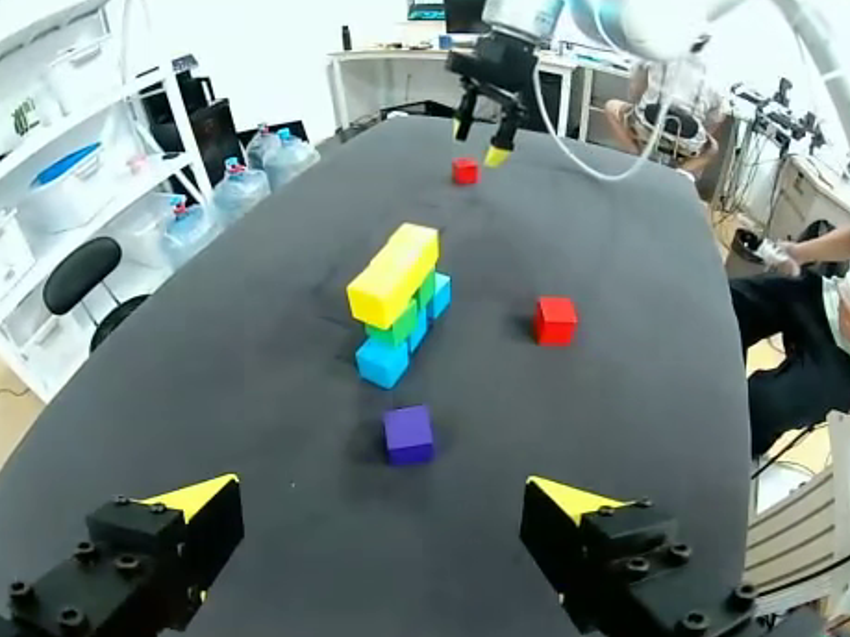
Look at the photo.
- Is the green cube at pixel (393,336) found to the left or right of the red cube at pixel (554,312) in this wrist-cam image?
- left
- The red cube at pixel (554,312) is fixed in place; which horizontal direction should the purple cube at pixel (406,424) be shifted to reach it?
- right
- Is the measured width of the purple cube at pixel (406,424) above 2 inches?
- no
